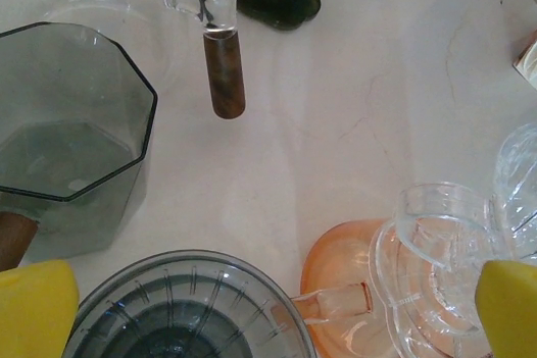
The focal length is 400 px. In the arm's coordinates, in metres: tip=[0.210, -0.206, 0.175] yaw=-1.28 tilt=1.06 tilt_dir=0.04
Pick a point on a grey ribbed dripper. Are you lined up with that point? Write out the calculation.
Grey ribbed dripper: at (188, 326)
Where the gripper would land if lowered vertically: (175, 334)
Gap right in the picture ≈ 0.005 m
Gap up in the picture ≈ 0.003 m
Picture right, in the arm's axes = (cos(yaw), sin(yaw)) = (cos(-1.28), sin(-1.28)) = (0.287, -0.958)
Picture up, in the arm's axes = (-sin(yaw), cos(yaw)) = (0.958, 0.287)
Move = gap right · picture right + gap up · picture up = 0.005 · (0.287, -0.958) + 0.003 · (0.958, 0.287) = (0.004, -0.004) m
Target = tip + move = (0.210, -0.206) + (0.004, -0.004) = (0.214, -0.210) m
Length of the move = √(0.004² + (-0.004)²) = 0.006 m
Lined up (within 0.02 m)? 0.006 < 0.02, so yes
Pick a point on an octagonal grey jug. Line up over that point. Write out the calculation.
Octagonal grey jug: at (44, 123)
Where the gripper would land if lowered vertically: (175, 334)
Gap right in the picture ≈ -0.090 m
Gap up in the picture ≈ 0.119 m
Picture right, in the arm's axes = (cos(yaw), sin(yaw)) = (cos(-1.28), sin(-1.28)) = (0.287, -0.958)
Picture up, in the arm's axes = (-sin(yaw), cos(yaw)) = (0.958, 0.287)
Move = gap right · picture right + gap up · picture up = -0.090 · (0.287, -0.958) + 0.119 · (0.958, 0.287) = (0.088, 0.120) m
Target = tip + move = (0.210, -0.206) + (0.088, 0.120) = (0.298, -0.086) m
Length of the move = √(0.088² + 0.120²) = 0.149 m
Lined up to begin with (within 0.02 m)? 0.149 ≥ 0.02, so no
